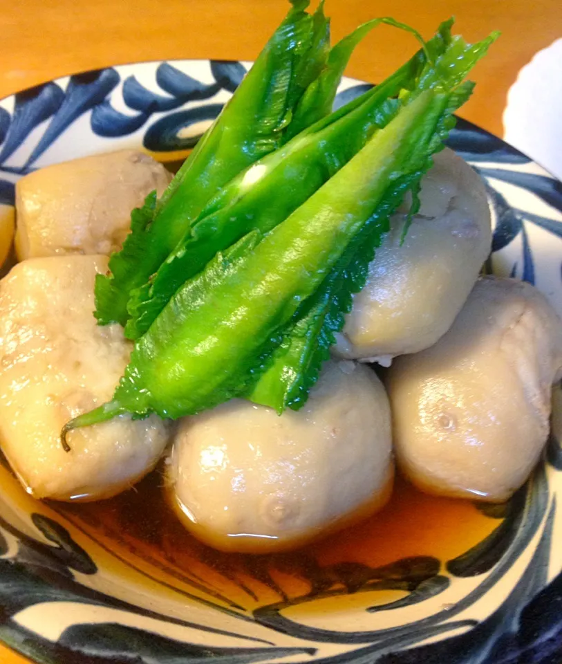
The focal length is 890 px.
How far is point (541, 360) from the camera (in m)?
0.195
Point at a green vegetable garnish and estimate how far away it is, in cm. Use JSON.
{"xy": [287, 247], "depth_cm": 16.1}
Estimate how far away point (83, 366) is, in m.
0.187
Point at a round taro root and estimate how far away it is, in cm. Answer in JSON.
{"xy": [285, 464], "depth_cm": 18.3}
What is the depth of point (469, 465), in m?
0.194
